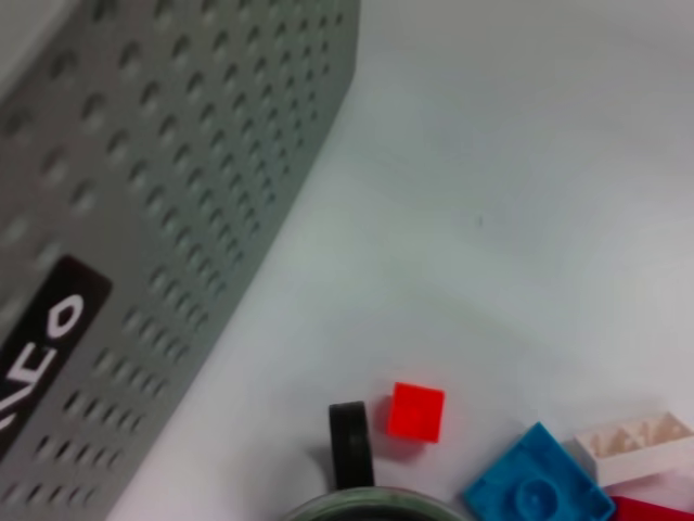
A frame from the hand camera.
Question: Dragging the white block at (625, 450) to the right in the image: toward the centre or away from the centre?
Answer: Away from the centre.

Question: Which way in the image would the white block at (625, 450) need to slide to cover the small red block at (418, 406), right or left?
Answer: Left.

